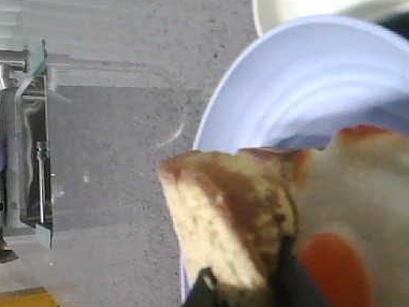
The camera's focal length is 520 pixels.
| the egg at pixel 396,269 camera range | 4 inches |
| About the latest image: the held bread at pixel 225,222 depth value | 4 inches |
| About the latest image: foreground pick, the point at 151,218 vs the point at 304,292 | The point at 304,292 |
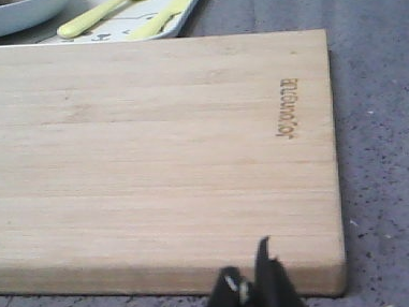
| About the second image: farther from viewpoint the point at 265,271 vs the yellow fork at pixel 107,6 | The yellow fork at pixel 107,6 |
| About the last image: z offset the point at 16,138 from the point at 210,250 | 4 inches |
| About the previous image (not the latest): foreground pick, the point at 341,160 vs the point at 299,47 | The point at 341,160 |
